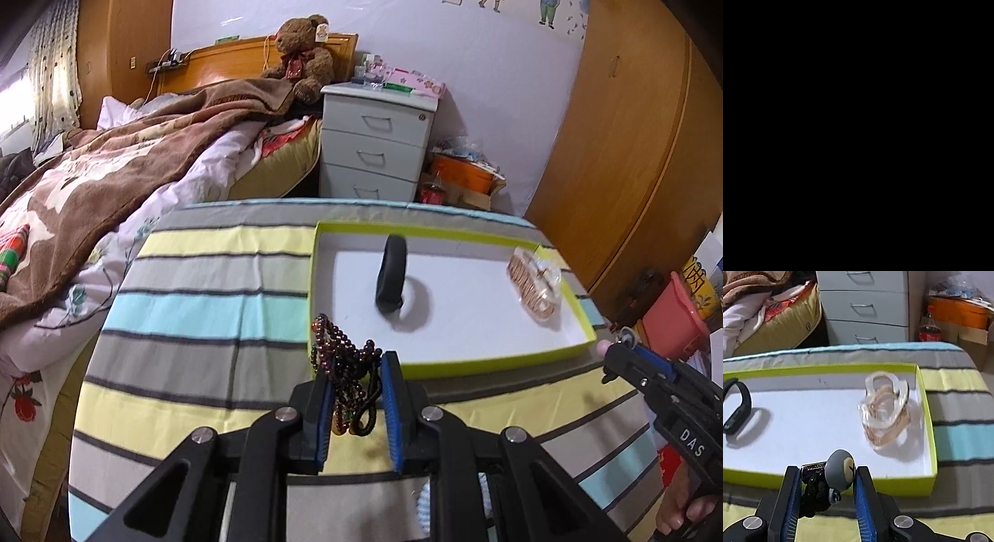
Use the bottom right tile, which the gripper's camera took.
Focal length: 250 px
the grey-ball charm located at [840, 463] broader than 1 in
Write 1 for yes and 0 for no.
0
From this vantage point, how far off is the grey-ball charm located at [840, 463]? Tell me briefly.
The grey-ball charm located at [840, 463] sits 113 mm from the camera.
